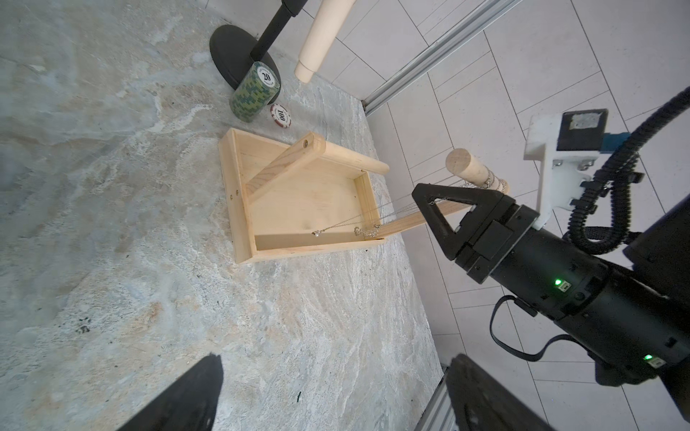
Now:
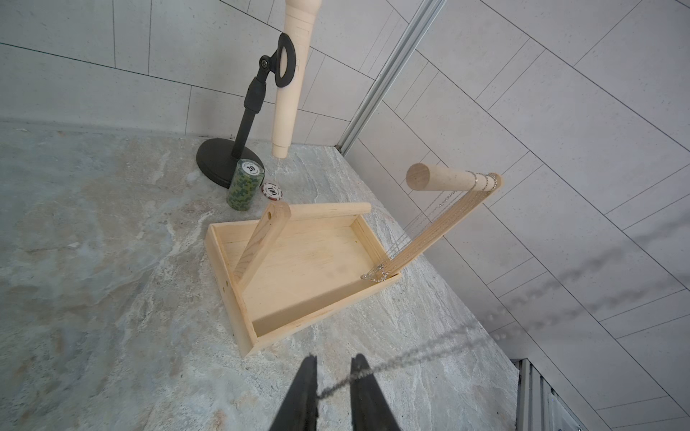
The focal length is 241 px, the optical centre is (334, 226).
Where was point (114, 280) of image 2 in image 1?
[78, 129]
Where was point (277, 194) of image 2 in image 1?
[285, 121]
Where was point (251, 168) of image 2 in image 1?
[267, 77]
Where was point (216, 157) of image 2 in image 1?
[232, 49]
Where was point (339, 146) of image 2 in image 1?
[365, 102]
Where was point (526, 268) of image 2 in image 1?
[489, 293]
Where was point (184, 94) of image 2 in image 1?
out of view
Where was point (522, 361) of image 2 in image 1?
[448, 368]
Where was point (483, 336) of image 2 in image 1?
[426, 335]
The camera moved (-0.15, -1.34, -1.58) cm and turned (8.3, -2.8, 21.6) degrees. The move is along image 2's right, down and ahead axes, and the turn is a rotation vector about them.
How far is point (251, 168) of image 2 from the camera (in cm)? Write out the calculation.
In image 1: (267, 77)
Lens distortion: small, but non-square pixels can throw off triangulation
Depth by eye ≈ 34.9 cm
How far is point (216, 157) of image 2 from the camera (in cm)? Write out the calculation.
In image 1: (232, 49)
Lens distortion: small, but non-square pixels can throw off triangulation
Depth by eye ≈ 39.5 cm
